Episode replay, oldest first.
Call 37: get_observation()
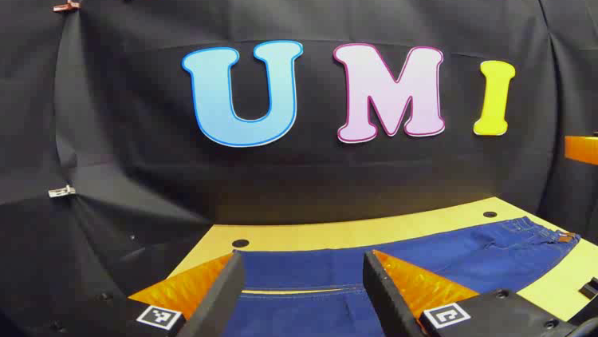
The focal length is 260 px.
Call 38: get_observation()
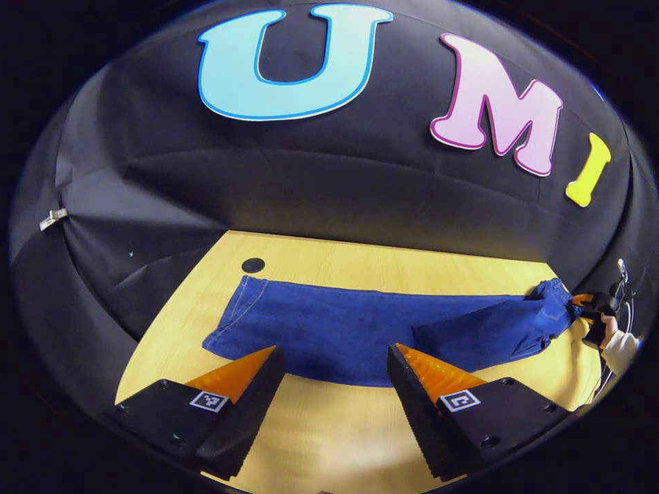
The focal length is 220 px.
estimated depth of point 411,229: 467 mm
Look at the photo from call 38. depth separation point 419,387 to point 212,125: 214 mm
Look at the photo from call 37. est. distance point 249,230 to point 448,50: 907 mm
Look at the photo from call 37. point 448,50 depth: 620 mm
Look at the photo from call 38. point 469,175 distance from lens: 331 mm
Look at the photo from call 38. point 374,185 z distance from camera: 389 mm
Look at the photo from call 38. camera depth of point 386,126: 291 mm
